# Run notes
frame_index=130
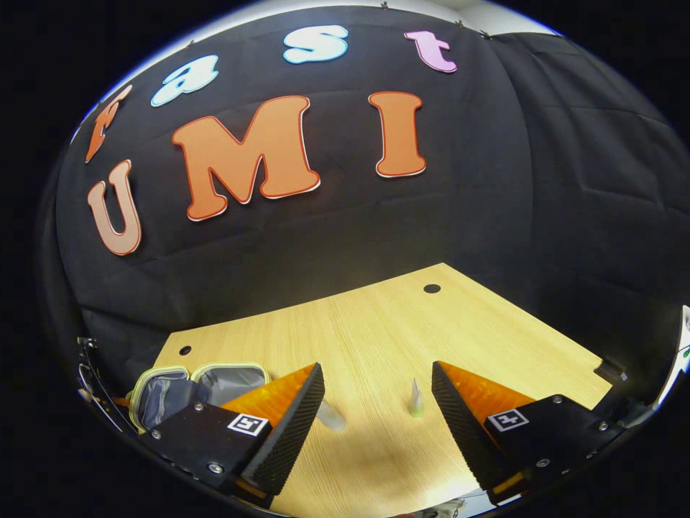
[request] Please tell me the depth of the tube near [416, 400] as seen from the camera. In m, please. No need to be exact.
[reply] approx. 0.28 m
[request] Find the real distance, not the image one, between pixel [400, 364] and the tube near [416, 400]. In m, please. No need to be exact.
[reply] approx. 0.15 m
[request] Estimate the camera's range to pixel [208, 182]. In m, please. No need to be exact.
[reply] approx. 0.48 m
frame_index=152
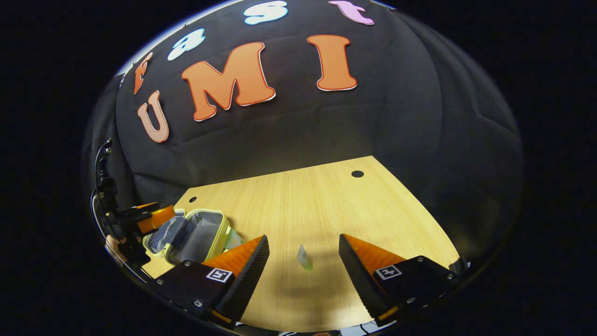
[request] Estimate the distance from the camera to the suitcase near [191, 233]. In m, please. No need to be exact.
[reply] approx. 0.41 m
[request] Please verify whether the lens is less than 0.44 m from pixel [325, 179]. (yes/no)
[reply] no
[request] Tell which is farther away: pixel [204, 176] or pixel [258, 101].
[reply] pixel [204, 176]
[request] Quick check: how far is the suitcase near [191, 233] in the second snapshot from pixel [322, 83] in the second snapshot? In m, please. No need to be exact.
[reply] approx. 0.80 m
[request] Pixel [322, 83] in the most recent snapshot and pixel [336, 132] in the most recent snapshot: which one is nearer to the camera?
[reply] pixel [322, 83] in the most recent snapshot
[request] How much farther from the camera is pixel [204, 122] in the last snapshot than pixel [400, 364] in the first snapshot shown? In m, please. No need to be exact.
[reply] 0.09 m
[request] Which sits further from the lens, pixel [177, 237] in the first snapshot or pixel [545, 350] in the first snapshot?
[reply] pixel [177, 237] in the first snapshot
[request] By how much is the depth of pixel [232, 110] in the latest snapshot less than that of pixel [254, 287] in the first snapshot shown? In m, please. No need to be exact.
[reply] 0.17 m
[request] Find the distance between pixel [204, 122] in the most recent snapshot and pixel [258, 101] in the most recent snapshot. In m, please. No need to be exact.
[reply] approx. 0.26 m
